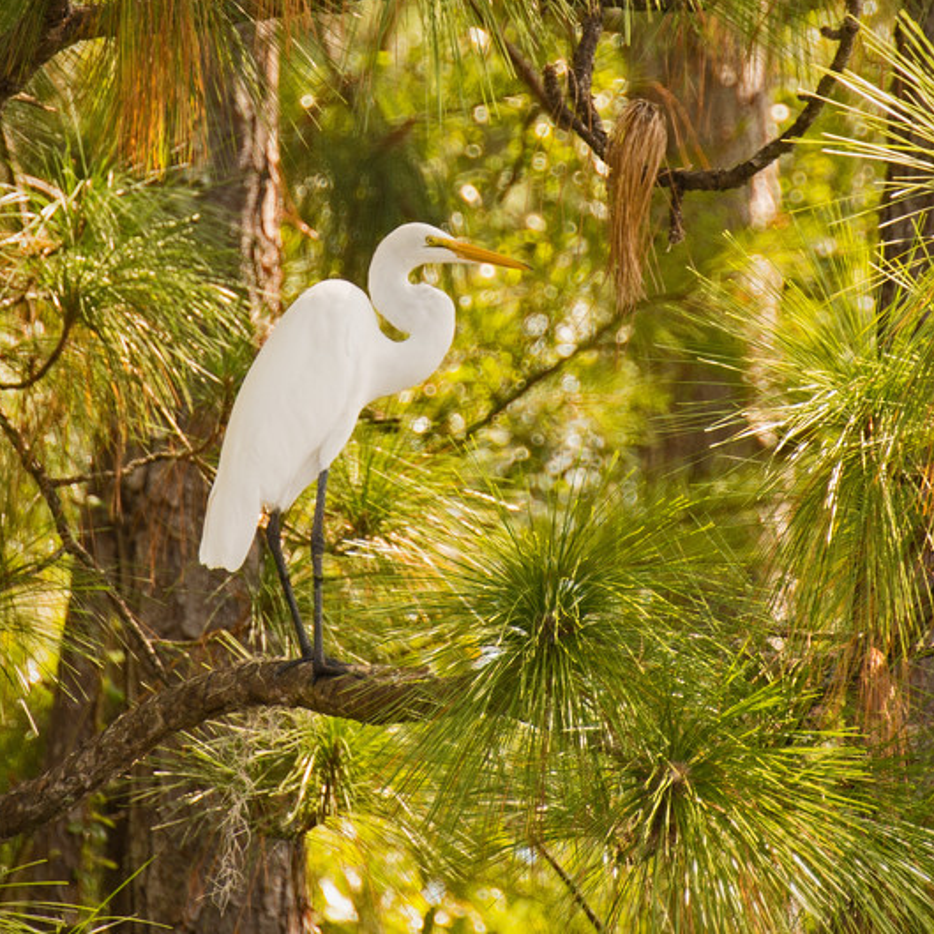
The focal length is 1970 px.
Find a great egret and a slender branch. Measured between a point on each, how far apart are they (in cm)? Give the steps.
Great egret: pixel (325, 399), depth ~ 276.4 cm
Slender branch: pixel (149, 731), depth ~ 271.4 cm
Difference across the image ~ 51.7 cm
Depth difference = 276.4 - 271.4 = 5.0 cm
Total distance = sqrt(difference across the image**2 + depth difference**2) = sqrt(51.7**2 + 5.0**2) = 51.9 cm
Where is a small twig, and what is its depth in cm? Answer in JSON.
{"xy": [53, 502], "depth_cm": 347.1}
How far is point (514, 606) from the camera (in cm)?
232.4
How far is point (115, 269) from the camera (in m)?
3.20
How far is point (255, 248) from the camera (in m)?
4.32
